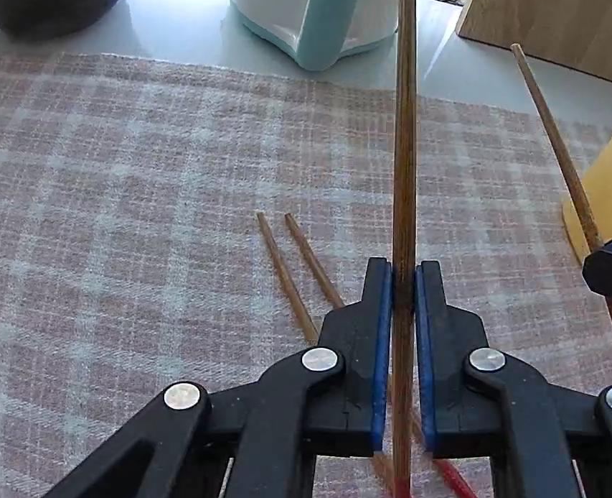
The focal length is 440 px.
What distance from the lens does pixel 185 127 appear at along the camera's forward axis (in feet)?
0.941

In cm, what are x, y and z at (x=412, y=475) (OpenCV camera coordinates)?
(4.8, 11.9, 20.4)

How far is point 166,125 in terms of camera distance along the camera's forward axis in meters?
0.285

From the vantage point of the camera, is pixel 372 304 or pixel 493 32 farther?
pixel 493 32

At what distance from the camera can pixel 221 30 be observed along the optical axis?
0.349 m

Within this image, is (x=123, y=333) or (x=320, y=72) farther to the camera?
(x=320, y=72)

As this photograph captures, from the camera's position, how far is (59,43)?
307 mm

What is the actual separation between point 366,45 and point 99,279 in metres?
0.280

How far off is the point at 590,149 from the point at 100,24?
0.478 meters

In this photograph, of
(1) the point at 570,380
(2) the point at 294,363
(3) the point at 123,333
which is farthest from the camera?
(1) the point at 570,380

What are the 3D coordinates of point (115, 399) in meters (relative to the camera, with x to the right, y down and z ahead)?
(-0.098, 0.078, 0.200)

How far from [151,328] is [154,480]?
172 millimetres

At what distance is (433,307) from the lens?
0.098 meters

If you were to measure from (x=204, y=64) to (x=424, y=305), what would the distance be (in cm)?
29.3

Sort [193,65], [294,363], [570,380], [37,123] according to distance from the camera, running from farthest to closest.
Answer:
[193,65] → [37,123] → [570,380] → [294,363]

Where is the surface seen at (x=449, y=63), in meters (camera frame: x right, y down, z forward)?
(0.136, -0.178, 0.383)

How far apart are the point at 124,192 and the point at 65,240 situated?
48 mm

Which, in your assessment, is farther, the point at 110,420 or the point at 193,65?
the point at 193,65

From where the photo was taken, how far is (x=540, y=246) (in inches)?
11.34

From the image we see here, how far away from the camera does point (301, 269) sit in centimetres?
25.3

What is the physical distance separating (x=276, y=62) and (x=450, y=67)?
0.171 m

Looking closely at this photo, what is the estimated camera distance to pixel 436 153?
0.315 m

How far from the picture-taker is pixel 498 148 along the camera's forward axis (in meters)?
0.331
